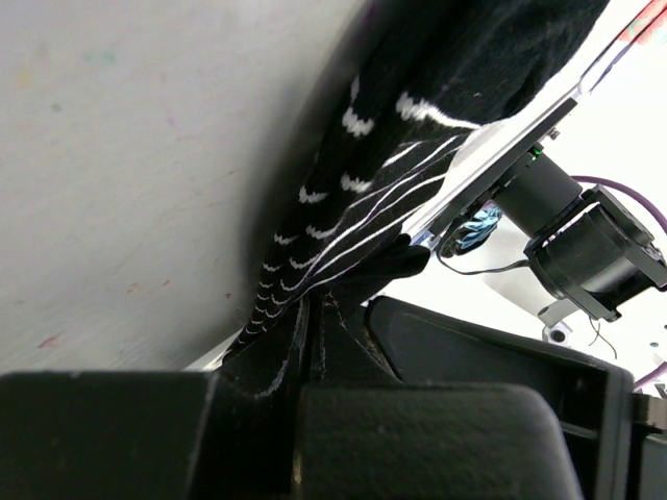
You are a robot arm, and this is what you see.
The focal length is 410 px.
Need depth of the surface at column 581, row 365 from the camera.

13.3 cm

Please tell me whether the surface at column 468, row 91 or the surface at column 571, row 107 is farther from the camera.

the surface at column 571, row 107

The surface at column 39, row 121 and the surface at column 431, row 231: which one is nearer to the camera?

the surface at column 39, row 121

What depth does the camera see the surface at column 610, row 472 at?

12.0 cm

